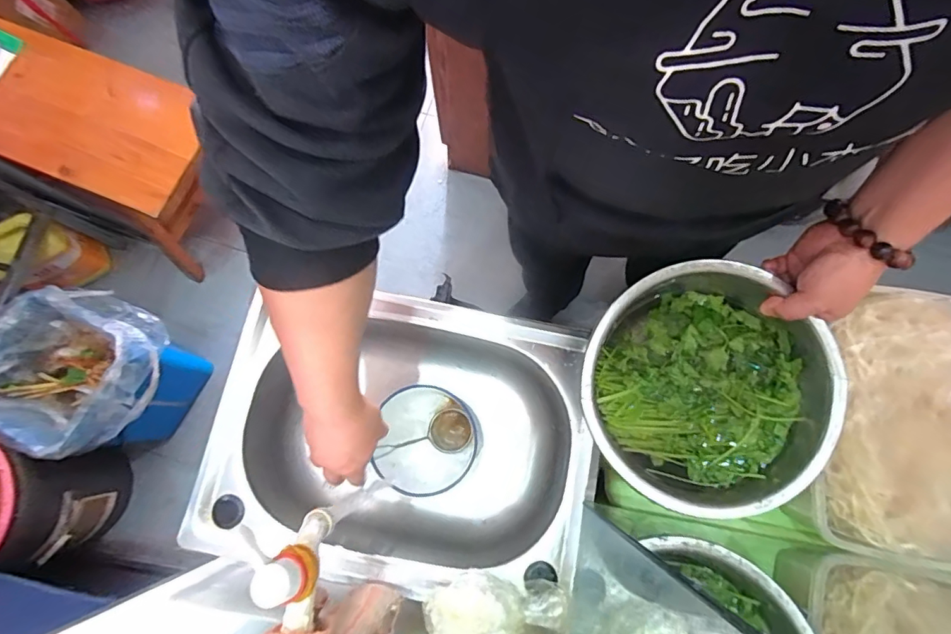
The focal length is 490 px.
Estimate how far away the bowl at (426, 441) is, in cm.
72.1
